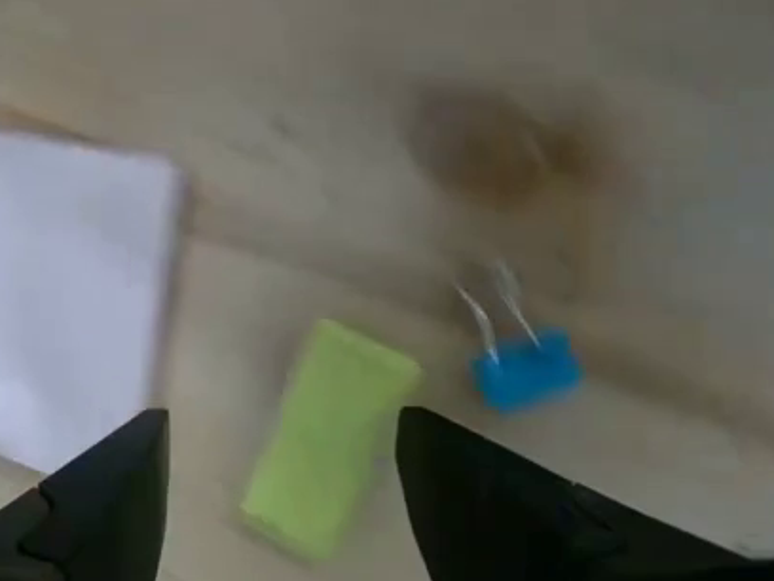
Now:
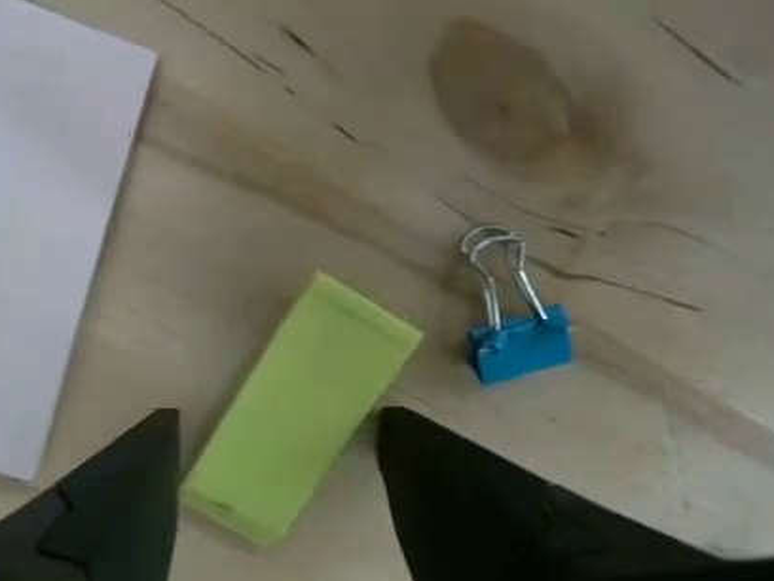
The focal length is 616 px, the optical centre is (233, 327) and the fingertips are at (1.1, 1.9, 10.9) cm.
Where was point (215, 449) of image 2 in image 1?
[260, 475]
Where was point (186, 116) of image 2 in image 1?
[218, 208]
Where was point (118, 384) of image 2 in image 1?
[189, 423]
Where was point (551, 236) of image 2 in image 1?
[544, 264]
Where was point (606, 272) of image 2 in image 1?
[603, 293]
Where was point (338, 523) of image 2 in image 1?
[379, 537]
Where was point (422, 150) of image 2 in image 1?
[408, 204]
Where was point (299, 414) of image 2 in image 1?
[324, 441]
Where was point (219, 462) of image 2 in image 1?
[264, 486]
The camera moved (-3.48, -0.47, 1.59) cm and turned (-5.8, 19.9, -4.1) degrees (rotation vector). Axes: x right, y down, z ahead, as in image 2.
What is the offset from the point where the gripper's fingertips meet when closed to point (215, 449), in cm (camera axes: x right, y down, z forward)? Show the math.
Match in image 1: (260, 475)
Lens distortion: small
Corrected for the turn = (260, 475) rotated by (5.8, -19.9, 4.1) degrees = (33, 409)
Disparity in x = 33 - 215 = -182 px
Pixels from centre = 33 - 233 = -200 px
Depth = (focal length * move right - pixels from centre * move ahead) / disparity = (616 * (-3.48) - (-200) * 1.59) / (-182) = (-2143.68 - (-318)) / (-182) = -1825.68 / (-182) = 10.0 cm
Right of the camera = (x - centre x) * depth / focal length = (215 - 233) * 10.0 / 616 = -0.3 cm
Down from the camera = (y - centre y) * depth / focal length = (449 - 327) * 10.0 / 616 = 2.0 cm
Offset = (right, down, depth) - fingertips = (-0.3, 2.0, 10.0) - (1.1, 1.9, 10.9) = (-1.4, 0.1, -0.9) cm
Would the fingertips close on that exact spot? yes
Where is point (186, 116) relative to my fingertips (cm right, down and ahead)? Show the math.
Match in image 1: (218, 208)
Lens distortion: small
Corrected for the turn = (218, 208) rotated by (5.8, -19.9, 4.1) degrees = (2, 121)
Disparity in x = 2 - 186 = -184 px
Pixels from centre = 2 - 233 = -231 px
Depth = (focal length * move right - pixels from centre * move ahead) / disparity = (616 * (-3.48) - (-231) * 1.59) / (-184) = (-2143.68 - (-367.29)) / (-184) = -1776.39 / (-184) = 9.7 cm
Right of the camera = (x - centre x) * depth / focal length = (186 - 233) * 9.7 / 616 = -0.7 cm
Down from the camera = (y - centre y) * depth / focal length = (116 - 327) * 9.7 / 616 = -3.3 cm
Offset = (right, down, depth) - fingertips = (-0.7, -3.3, 9.7) - (1.1, 1.9, 10.9) = (-1.8, -5.2, -1.2) cm
Would the fingertips close on that exact spot? no
